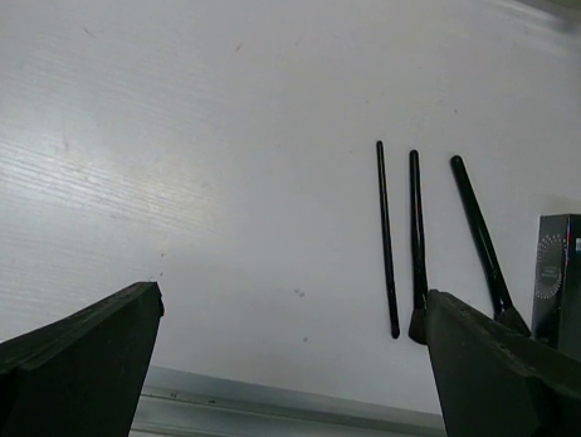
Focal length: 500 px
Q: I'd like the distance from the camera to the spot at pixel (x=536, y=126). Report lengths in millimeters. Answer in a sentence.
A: In this image, the depth of the spot at pixel (x=536, y=126) is roughly 479 mm.
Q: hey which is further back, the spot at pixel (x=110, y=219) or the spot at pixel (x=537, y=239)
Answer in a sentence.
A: From the camera's viewpoint, the farther of the spot at pixel (x=110, y=219) and the spot at pixel (x=537, y=239) is the spot at pixel (x=537, y=239).
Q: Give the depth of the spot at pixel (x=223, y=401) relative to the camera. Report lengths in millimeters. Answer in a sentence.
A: The image puts the spot at pixel (x=223, y=401) at a depth of 415 mm.
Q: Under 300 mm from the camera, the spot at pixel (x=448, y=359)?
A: Yes.
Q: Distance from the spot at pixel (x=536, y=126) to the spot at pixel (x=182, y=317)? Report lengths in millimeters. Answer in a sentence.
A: The distance separating the spot at pixel (x=182, y=317) and the spot at pixel (x=536, y=126) is roughly 379 mm.
